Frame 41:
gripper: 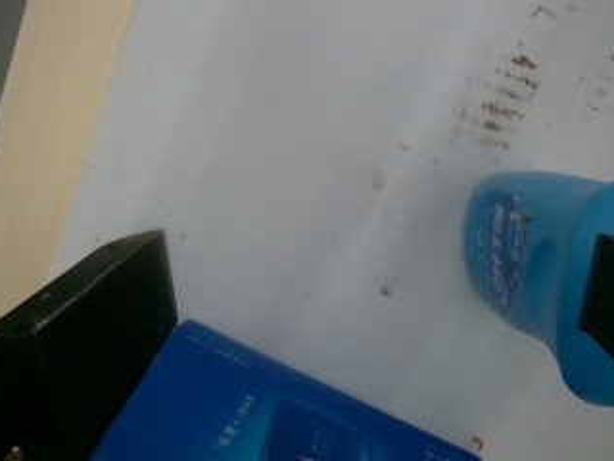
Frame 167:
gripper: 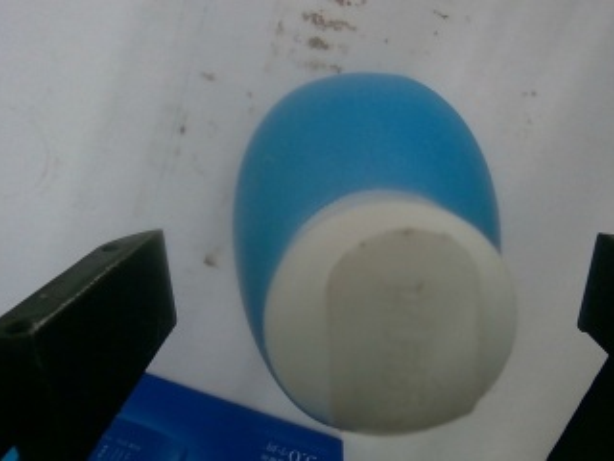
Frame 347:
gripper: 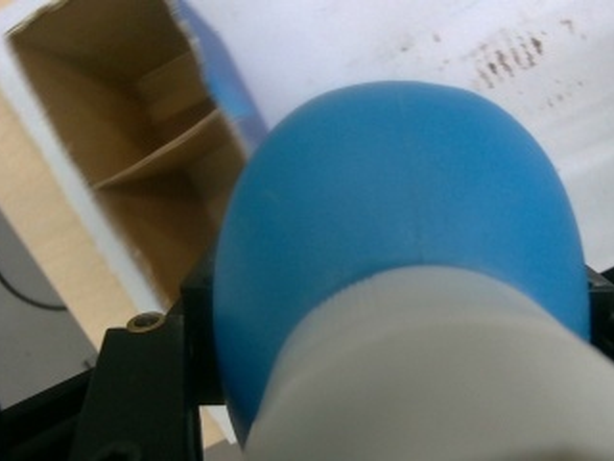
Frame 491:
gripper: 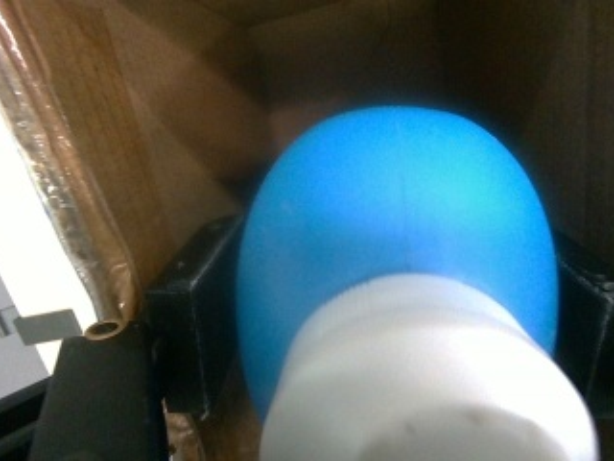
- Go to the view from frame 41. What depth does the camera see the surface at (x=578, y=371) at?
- 14.1 cm or so.
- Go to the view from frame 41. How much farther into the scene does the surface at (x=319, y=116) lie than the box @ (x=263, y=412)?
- Approximately 4.0 cm.
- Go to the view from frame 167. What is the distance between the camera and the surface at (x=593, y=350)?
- It's roughly 25.2 cm from the lens.
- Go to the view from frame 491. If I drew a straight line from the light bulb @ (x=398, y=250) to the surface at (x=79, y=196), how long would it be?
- Approximately 5.1 cm.
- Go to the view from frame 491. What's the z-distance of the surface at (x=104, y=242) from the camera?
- Roughly 7.1 cm.
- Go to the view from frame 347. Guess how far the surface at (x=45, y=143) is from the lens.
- It's about 44.5 cm away.
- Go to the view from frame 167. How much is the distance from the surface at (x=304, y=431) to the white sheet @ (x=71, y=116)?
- roughly 23.1 cm
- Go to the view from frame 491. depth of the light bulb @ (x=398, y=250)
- About 6.7 cm from the camera.
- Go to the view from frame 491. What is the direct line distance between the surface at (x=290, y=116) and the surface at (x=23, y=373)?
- Looks like 126.0 cm.
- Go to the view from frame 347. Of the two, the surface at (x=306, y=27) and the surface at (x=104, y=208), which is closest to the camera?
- Should be the surface at (x=104, y=208).
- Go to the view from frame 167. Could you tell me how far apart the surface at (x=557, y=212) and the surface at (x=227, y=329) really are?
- Somewhere around 20.9 cm.
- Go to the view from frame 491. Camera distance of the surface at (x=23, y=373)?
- Around 113.9 cm.
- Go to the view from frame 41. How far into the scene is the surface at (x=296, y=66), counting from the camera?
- Roughly 28.9 cm.
